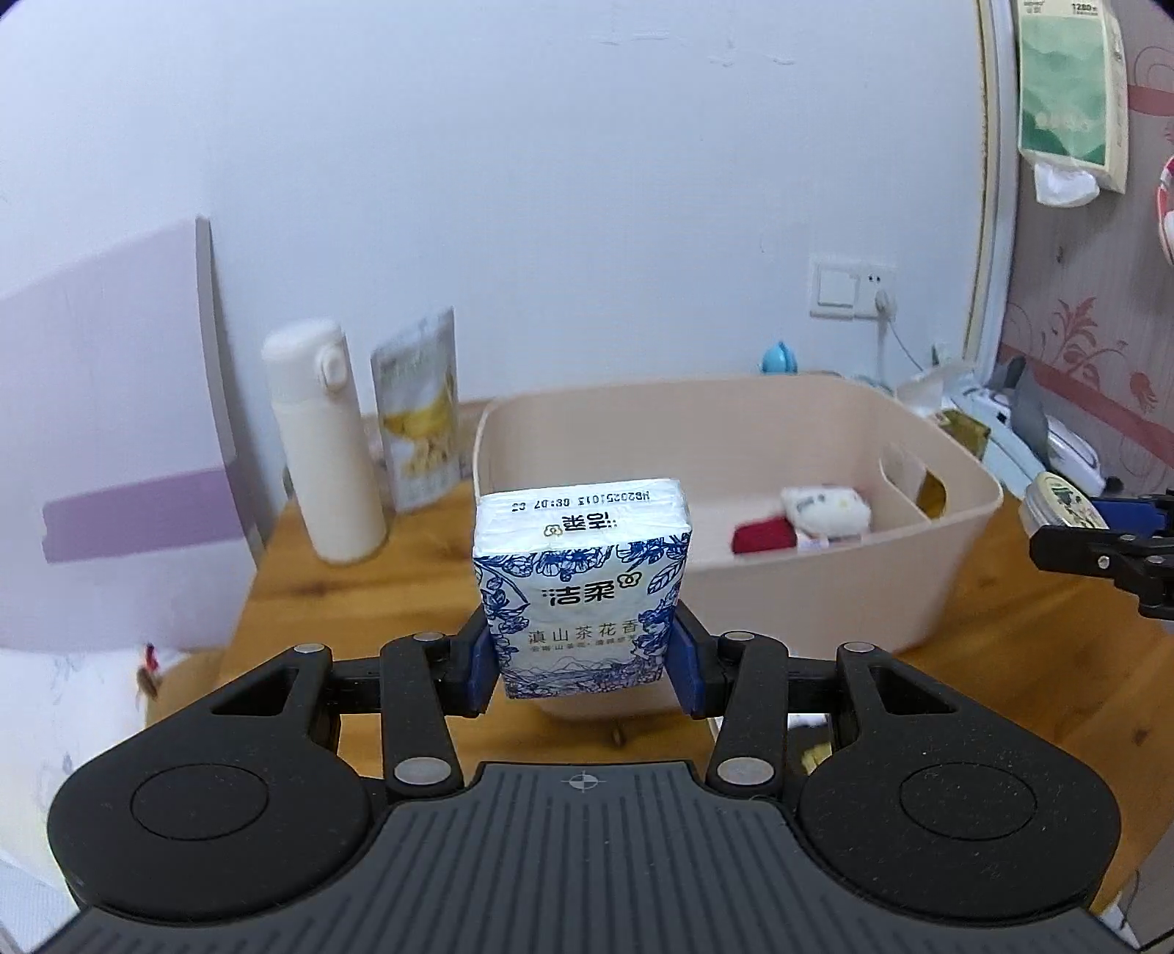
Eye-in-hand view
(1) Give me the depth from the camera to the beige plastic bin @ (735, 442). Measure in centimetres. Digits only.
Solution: 42.2
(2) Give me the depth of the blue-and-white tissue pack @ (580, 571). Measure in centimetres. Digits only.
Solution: 11.1
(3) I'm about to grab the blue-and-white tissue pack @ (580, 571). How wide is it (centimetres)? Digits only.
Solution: 4.3
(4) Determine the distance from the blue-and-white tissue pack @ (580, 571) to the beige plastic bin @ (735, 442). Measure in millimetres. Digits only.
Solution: 337
